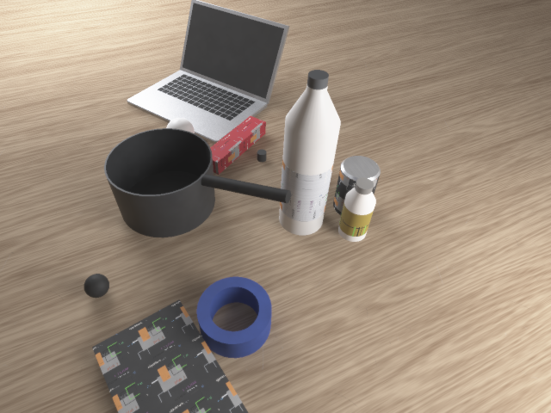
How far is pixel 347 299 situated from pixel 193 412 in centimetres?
30.0

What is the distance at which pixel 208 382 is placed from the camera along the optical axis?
21.66 inches

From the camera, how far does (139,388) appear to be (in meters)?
0.540

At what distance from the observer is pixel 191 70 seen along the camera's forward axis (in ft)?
3.844

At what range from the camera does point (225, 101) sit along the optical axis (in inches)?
42.17

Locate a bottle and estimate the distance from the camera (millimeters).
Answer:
(357, 211), 705 millimeters

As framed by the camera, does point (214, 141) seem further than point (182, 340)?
Yes

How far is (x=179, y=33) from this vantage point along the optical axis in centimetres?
140.4

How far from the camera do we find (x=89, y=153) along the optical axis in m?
0.920

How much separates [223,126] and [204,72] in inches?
10.09

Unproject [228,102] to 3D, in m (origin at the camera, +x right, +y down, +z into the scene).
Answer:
(-0.129, -0.282, 1.070)

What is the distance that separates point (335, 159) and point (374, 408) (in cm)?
54.4

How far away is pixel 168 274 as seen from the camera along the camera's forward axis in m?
0.694

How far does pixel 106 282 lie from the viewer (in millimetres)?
645

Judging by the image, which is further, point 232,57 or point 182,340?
point 232,57

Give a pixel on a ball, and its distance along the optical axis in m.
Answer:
(96, 286), 0.632 m

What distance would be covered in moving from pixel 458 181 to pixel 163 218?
643 mm

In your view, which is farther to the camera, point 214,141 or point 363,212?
point 214,141

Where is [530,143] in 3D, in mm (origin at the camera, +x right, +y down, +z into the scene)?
(629, -157, 1005)
